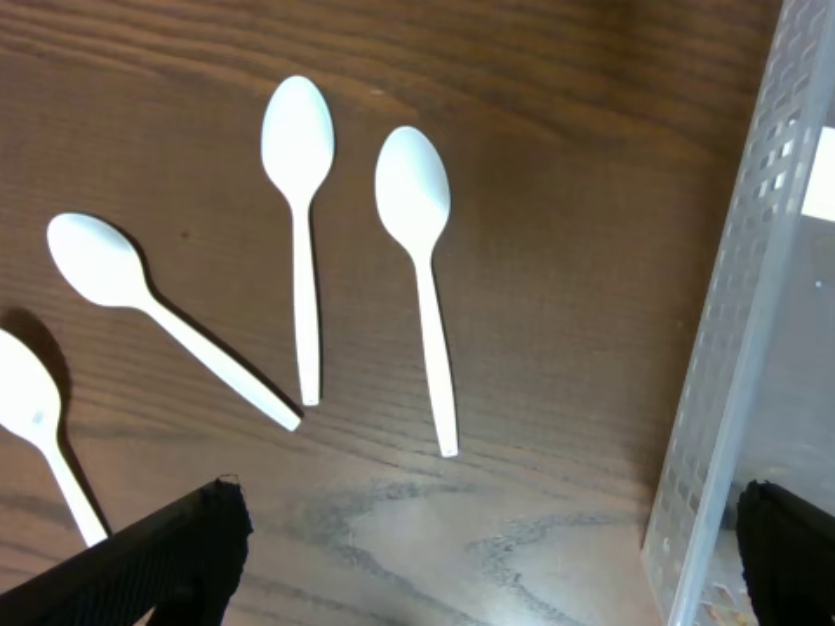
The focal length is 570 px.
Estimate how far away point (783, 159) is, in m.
0.22
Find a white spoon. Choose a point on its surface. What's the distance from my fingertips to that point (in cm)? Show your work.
Where the fingertips would meet: pixel (481, 513), depth: about 9.5 cm
White spoon: pixel (298, 136), depth: about 28.5 cm
Forward = object depth - fingertip depth = 28.5 - 9.5 = 19.0 cm
Right of the fingertips: about -9.5 cm
Down from the fingertips: about -12.4 cm
Distance = sqrt(forward^2 + right^2 + down^2) = sqrt(19.0^2 + (-9.5)^2 + (-12.4)^2) = 24.6 cm
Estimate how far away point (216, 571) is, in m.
0.09
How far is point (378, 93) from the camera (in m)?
0.29
